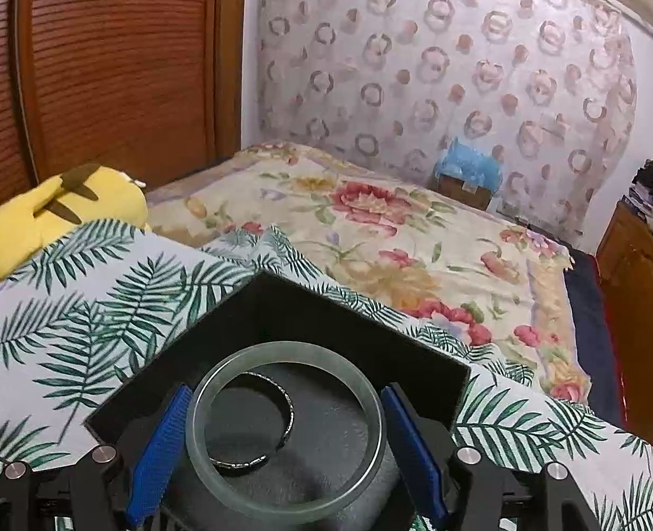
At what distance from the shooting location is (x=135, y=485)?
5.5 centimetres

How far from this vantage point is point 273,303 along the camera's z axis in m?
0.18

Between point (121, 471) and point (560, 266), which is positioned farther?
point (560, 266)

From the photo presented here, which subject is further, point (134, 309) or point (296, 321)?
point (134, 309)

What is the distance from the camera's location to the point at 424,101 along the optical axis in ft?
5.49

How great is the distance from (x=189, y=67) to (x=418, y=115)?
1.28 metres

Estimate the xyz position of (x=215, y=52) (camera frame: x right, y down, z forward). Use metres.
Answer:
(-0.380, -0.821, 1.002)

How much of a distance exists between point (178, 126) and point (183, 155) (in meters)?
0.12

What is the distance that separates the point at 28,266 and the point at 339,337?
0.33 metres

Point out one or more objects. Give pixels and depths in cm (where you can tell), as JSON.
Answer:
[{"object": "pale green jade bangle", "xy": [288, 507]}, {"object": "thin silver bangle", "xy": [289, 416]}, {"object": "open black box", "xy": [288, 308], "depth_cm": 18.2}]

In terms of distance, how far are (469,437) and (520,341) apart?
59.3 centimetres

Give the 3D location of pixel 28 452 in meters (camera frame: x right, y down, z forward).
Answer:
(-0.180, 0.109, 0.113)

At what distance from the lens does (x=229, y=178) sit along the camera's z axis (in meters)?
1.01

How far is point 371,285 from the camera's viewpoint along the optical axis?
2.348 feet

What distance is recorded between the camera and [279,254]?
0.67 metres

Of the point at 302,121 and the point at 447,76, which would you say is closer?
the point at 447,76

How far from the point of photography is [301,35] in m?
1.68

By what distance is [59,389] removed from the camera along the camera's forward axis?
154 millimetres
